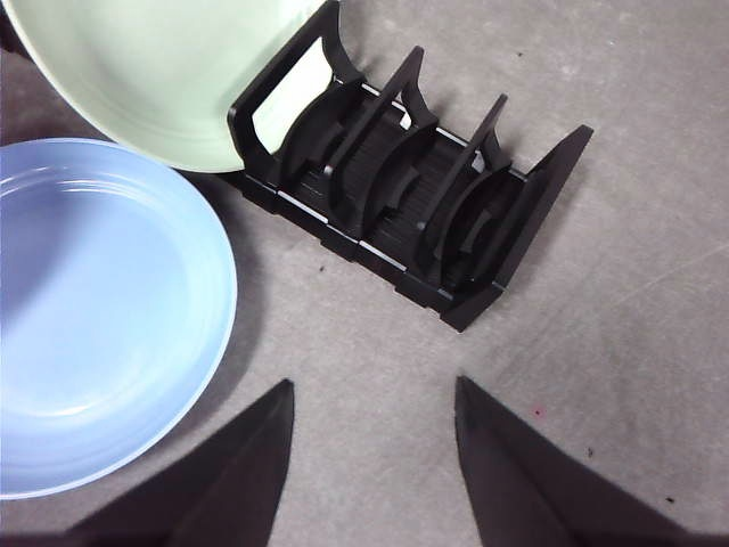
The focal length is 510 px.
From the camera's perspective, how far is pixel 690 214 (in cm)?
37.5

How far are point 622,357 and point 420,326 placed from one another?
131mm

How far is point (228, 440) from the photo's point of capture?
9.1 cm

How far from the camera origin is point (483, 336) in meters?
0.325

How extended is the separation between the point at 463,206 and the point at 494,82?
132 millimetres

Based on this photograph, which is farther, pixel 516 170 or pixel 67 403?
pixel 516 170

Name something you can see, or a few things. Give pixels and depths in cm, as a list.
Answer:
- blue plate (91, 308): 29.8 cm

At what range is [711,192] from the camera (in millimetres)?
384

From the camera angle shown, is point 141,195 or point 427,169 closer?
point 141,195

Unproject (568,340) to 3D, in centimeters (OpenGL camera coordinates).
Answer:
(12.5, -4.4, -33.0)

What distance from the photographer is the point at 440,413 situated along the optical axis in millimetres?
305

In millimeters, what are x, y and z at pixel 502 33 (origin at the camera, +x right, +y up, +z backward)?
(105, 193, -417)

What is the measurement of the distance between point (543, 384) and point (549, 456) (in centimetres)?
24.9

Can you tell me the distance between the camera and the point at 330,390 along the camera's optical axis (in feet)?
0.994

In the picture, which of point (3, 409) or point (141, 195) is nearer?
point (3, 409)

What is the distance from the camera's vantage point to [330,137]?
0.347m

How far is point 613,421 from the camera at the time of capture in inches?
12.39

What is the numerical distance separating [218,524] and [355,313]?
24.4 centimetres
